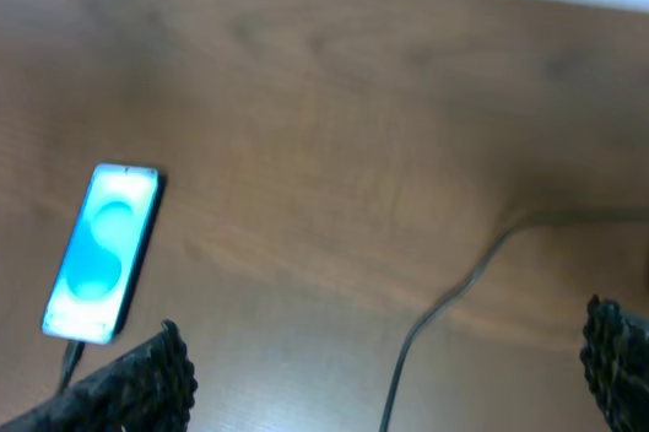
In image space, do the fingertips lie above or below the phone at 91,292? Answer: Below.
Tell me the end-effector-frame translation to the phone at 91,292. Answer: 0.253 m to the left; 0.143 m down; 0.216 m forward.
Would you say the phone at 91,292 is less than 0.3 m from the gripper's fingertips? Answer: No.
